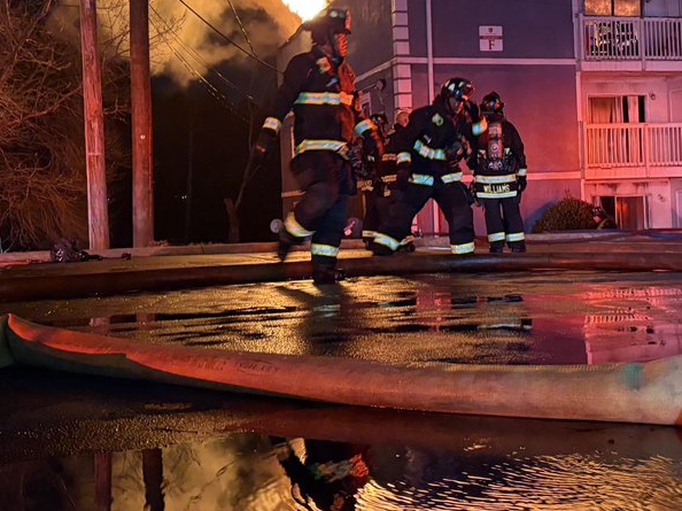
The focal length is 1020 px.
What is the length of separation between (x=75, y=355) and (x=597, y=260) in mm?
6185

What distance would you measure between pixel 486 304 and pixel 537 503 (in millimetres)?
4423

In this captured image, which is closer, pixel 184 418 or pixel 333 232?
pixel 184 418

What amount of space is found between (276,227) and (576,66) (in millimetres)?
13745

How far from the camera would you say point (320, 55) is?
27.3 feet

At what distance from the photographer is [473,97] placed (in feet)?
68.8

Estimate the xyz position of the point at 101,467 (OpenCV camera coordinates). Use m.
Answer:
(-0.68, 0.60, 3.03)

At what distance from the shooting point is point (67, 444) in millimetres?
3328

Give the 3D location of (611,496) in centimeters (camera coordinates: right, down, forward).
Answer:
(66, 59, 248)

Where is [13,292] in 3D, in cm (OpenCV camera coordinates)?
(-259, 28, 836)

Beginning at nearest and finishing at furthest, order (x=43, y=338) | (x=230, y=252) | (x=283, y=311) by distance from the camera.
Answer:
(x=43, y=338) < (x=283, y=311) < (x=230, y=252)

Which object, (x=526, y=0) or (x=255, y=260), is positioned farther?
(x=526, y=0)

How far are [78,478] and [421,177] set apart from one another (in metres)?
7.71

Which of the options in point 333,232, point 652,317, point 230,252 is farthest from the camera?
point 230,252

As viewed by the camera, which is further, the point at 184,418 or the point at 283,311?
the point at 283,311

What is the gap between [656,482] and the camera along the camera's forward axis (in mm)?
2569

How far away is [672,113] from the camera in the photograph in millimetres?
23817

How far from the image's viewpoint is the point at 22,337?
471cm

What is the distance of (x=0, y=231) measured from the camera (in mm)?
27909

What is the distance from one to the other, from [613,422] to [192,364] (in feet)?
5.52

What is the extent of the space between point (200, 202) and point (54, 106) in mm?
31434

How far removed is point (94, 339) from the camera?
450cm

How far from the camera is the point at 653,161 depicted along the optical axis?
22309 mm
